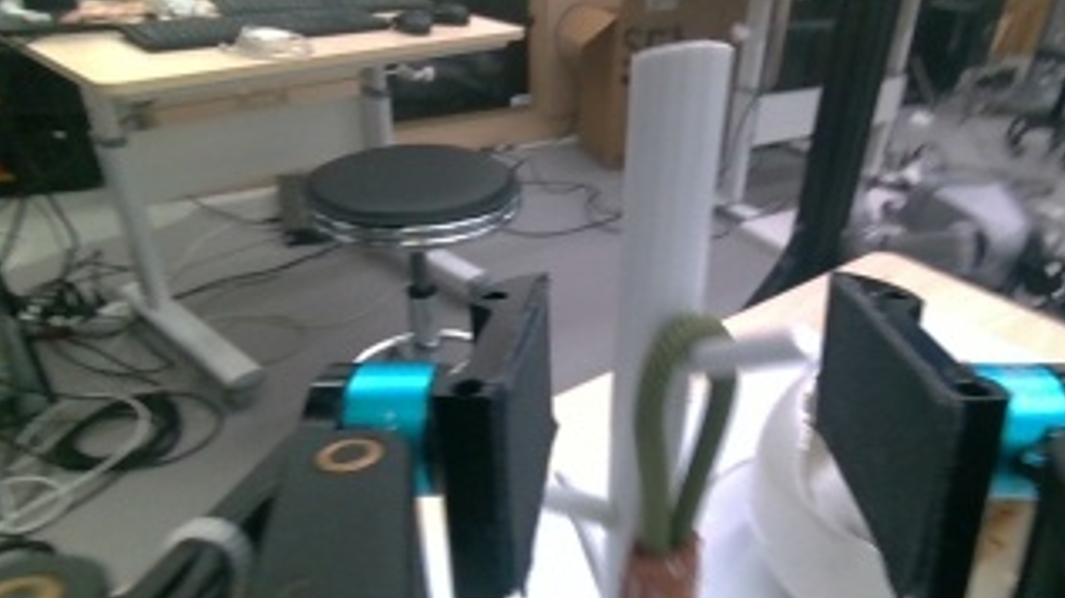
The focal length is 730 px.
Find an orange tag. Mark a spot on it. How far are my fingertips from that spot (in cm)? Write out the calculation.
Where the fingertips would meet: at (687, 377), depth ≈ 11.4 cm
Orange tag: at (663, 576), depth ≈ 19.1 cm
Ahead = object depth - fingertip depth = 19.1 - 11.4 = 7.7 cm
Right of the fingertips ≈ 0.0 cm
Down from the fingertips ≈ 5.7 cm
Distance = √(ahead² + right² + down²) = √(7.7² + 0.0² + 5.7²) = 9.6 cm
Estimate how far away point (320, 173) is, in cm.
106.8
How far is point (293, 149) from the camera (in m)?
1.662
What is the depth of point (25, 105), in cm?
200.0
